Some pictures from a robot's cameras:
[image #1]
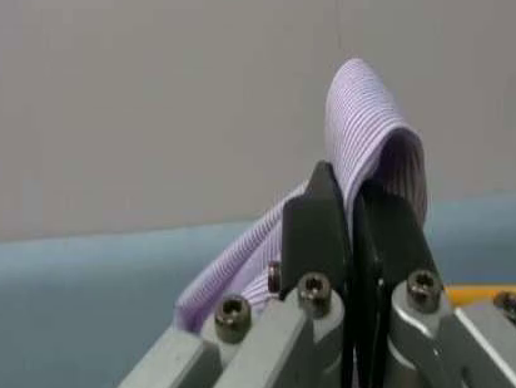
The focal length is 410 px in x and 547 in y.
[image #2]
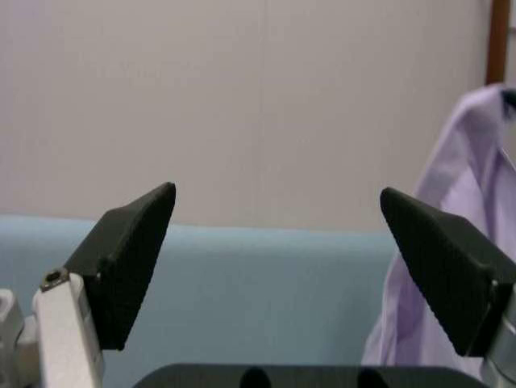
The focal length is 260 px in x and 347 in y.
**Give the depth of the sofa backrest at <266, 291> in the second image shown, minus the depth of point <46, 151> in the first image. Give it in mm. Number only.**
-143

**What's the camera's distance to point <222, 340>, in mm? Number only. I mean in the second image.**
638

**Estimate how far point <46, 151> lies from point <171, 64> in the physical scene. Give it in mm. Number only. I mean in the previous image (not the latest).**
264

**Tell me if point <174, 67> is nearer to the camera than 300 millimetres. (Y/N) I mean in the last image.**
N.

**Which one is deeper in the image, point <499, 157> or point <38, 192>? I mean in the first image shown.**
point <38, 192>

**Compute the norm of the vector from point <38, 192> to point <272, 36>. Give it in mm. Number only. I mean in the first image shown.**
489

